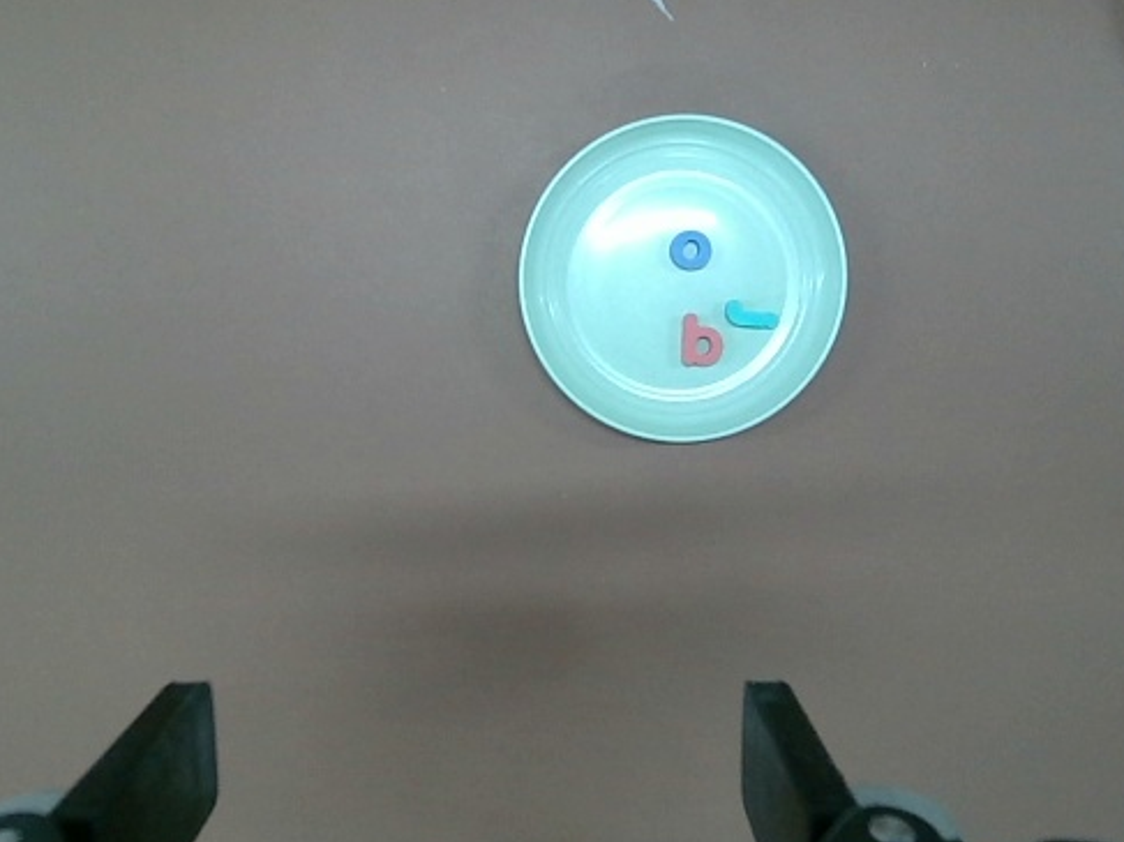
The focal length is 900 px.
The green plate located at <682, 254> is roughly 20 cm across.
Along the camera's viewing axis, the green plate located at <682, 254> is 56 cm out.
